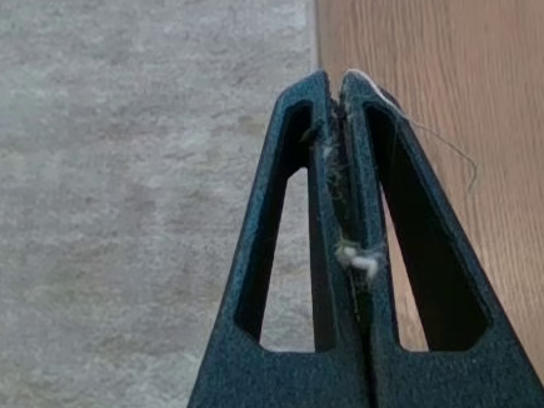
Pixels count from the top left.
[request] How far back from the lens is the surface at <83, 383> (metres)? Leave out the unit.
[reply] 0.697
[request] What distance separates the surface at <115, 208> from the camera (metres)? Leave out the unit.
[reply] 0.760
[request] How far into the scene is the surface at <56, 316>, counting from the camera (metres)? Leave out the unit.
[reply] 0.722
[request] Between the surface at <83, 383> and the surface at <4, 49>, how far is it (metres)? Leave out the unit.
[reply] 0.356
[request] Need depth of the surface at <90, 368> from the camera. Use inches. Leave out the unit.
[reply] 27.7
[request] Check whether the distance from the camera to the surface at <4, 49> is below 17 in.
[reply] No
